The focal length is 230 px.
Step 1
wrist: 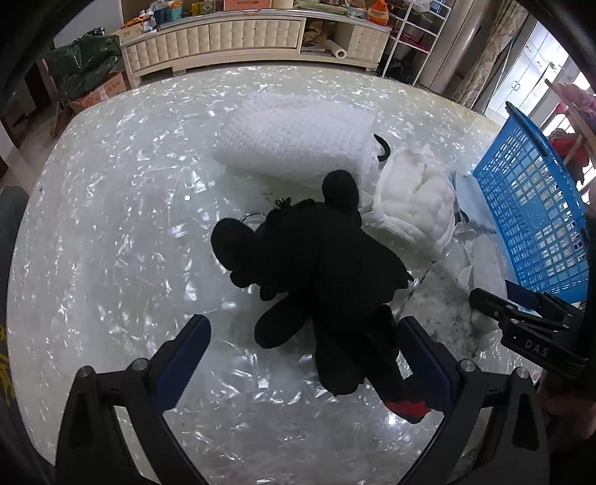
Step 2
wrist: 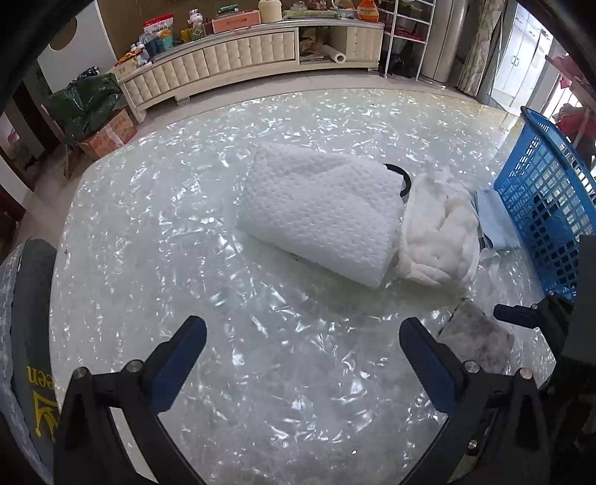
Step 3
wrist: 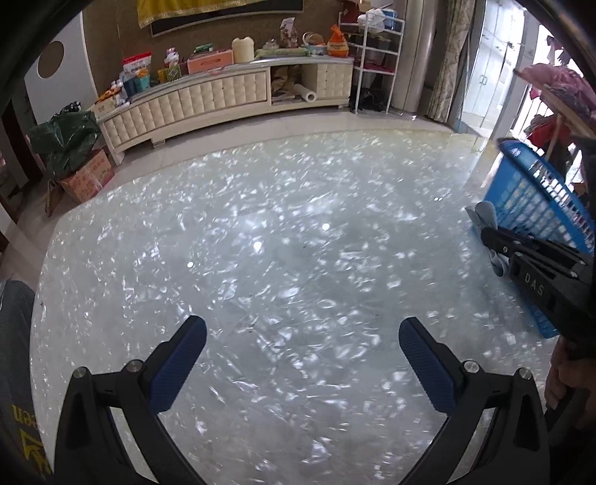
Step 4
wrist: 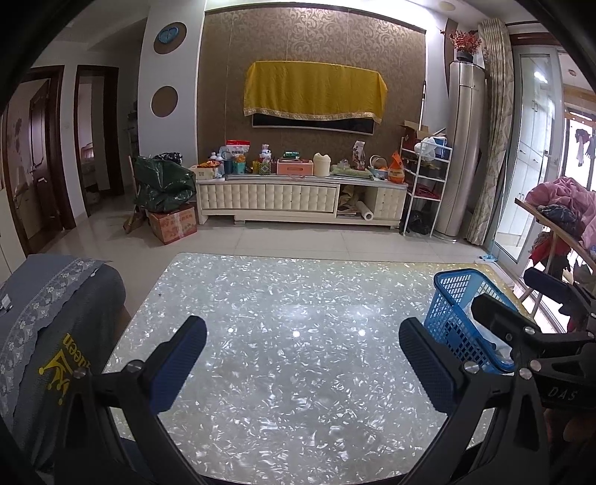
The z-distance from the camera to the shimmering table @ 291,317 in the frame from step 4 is 0.489 m.
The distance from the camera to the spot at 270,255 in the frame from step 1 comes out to 0.116 m.
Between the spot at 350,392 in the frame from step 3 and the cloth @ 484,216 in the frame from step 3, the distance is 0.234 m.
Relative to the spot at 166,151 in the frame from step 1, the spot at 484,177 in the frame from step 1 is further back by 0.030 m.
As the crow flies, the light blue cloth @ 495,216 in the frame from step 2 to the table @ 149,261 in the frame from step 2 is 0.403 m.
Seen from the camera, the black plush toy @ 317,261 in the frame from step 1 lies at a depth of 0.118 m.
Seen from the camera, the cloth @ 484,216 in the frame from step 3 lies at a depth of 0.198 m.
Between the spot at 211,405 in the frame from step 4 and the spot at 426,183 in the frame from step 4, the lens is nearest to the spot at 211,405 in the frame from step 4.
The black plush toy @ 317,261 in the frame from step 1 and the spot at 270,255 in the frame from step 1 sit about 0.024 m from each other.
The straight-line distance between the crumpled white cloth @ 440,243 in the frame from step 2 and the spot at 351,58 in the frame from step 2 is 1.600 m.
